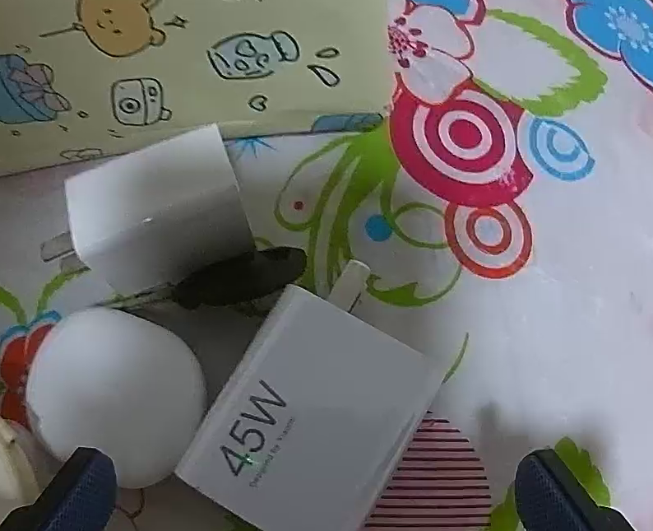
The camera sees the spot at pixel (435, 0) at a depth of 19.6 cm.
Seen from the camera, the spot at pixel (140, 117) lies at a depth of 14.5 cm.
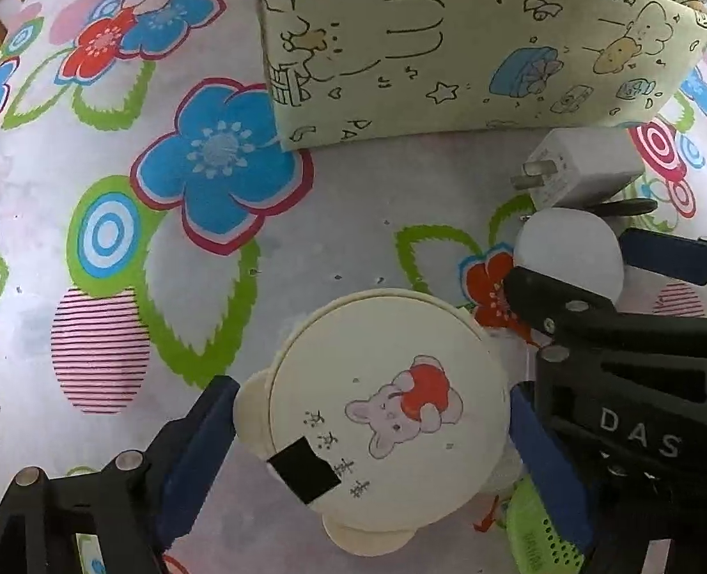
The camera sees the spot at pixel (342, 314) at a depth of 11.2 cm.
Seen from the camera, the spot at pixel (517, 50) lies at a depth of 11.1 cm.
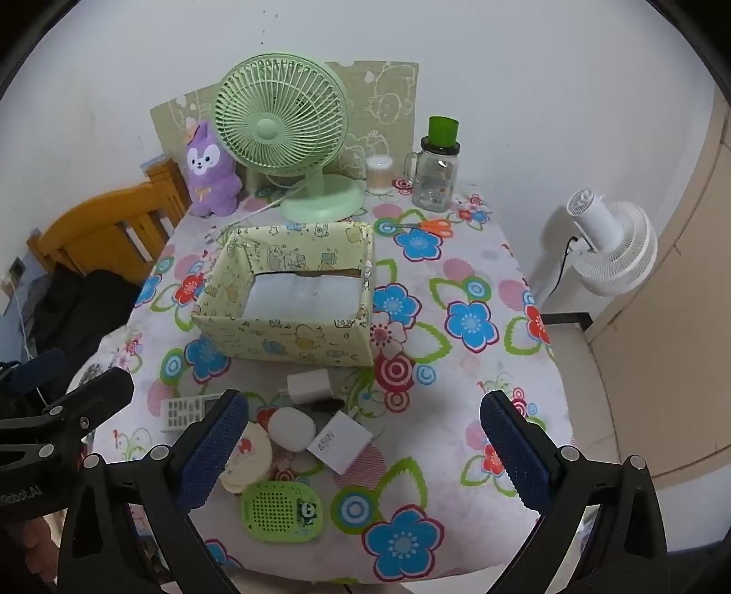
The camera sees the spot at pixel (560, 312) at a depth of 112.4 cm.
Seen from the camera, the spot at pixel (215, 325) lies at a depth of 27.1 cm.
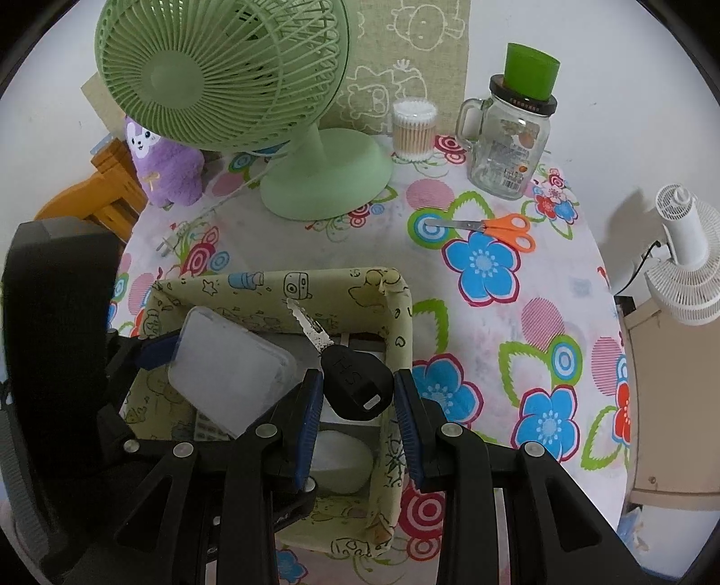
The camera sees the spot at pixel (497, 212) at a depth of 27.6 cm.
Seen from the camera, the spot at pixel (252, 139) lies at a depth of 18.0 cm.
